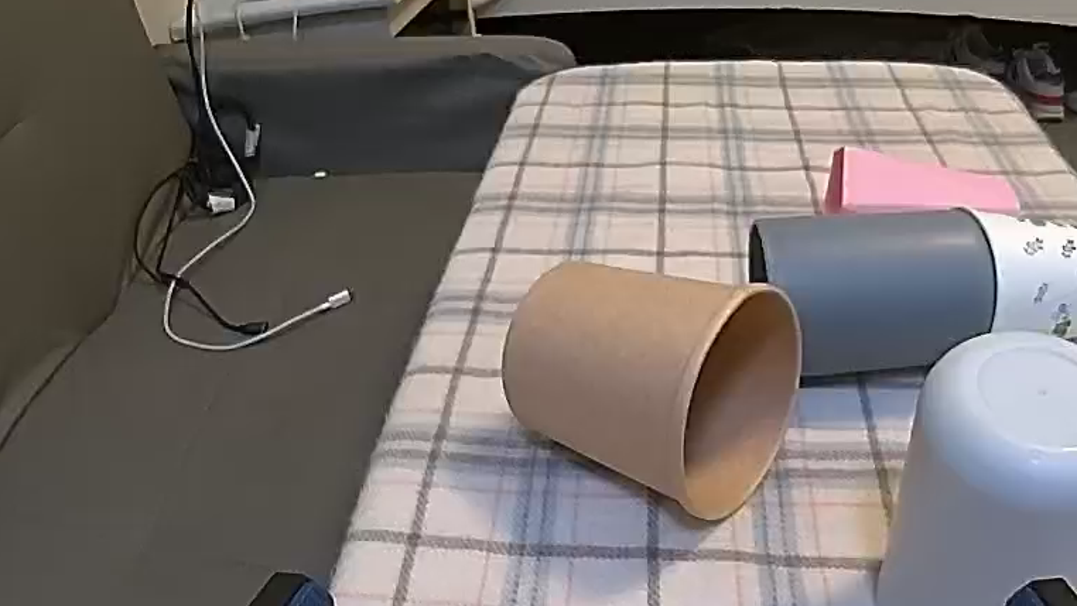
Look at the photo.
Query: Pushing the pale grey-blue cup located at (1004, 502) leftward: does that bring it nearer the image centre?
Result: Yes.
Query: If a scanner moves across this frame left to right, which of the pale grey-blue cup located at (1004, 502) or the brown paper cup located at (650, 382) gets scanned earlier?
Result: The brown paper cup.
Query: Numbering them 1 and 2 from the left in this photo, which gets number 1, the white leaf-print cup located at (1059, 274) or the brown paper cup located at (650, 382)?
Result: The brown paper cup.
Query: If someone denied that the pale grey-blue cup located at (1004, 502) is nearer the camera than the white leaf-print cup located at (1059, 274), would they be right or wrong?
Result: Wrong.
